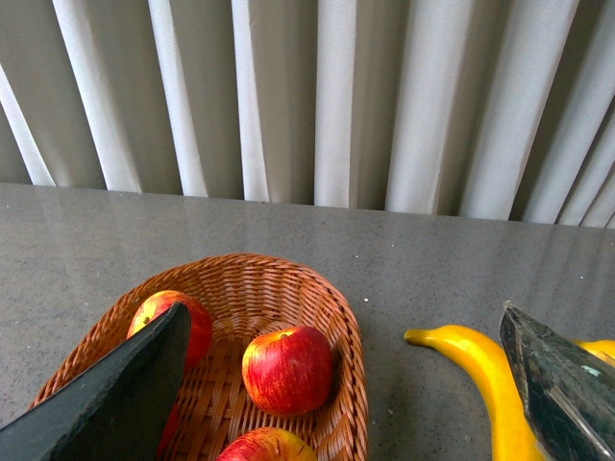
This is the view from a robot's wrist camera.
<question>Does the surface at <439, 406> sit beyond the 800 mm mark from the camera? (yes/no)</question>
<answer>no</answer>
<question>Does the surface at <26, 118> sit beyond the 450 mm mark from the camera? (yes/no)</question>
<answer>yes</answer>
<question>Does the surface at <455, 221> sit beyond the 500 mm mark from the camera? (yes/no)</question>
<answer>yes</answer>
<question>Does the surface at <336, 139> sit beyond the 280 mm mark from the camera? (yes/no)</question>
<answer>yes</answer>
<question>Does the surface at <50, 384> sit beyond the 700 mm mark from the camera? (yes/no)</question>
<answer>no</answer>
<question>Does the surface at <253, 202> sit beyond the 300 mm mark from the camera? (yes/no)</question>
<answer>yes</answer>
